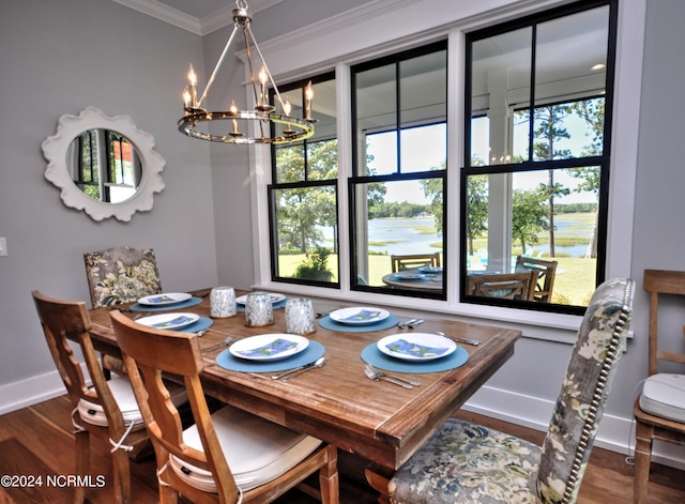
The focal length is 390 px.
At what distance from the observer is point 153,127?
10.6ft

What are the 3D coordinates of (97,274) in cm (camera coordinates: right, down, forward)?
(-150, 14, 237)

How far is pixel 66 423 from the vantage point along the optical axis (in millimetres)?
2383

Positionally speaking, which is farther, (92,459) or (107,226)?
(107,226)

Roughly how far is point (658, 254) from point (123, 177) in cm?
348

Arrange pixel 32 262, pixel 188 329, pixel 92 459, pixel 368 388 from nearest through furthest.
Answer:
1. pixel 368 388
2. pixel 188 329
3. pixel 92 459
4. pixel 32 262

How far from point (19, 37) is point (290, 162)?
1.94 m

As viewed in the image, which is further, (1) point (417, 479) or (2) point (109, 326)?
(2) point (109, 326)

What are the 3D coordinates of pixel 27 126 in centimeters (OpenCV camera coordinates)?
(-210, -83, 257)

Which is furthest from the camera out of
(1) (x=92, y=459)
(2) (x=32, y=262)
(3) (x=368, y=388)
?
(2) (x=32, y=262)

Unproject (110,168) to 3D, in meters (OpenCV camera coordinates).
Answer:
(-1.77, -0.64, 2.95)

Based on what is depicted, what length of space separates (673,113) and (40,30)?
375 centimetres

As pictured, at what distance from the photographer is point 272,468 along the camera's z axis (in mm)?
1182

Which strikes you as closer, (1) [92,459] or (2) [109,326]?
(2) [109,326]

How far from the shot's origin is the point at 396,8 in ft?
7.97

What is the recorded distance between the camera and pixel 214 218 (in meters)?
3.71

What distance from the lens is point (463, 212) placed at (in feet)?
7.92

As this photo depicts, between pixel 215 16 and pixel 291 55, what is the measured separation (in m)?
0.94

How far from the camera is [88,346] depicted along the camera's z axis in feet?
4.50

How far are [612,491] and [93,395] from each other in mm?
2219

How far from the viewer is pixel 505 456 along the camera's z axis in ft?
3.87

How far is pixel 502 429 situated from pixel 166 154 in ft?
10.7

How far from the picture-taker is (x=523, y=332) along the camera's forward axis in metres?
2.20
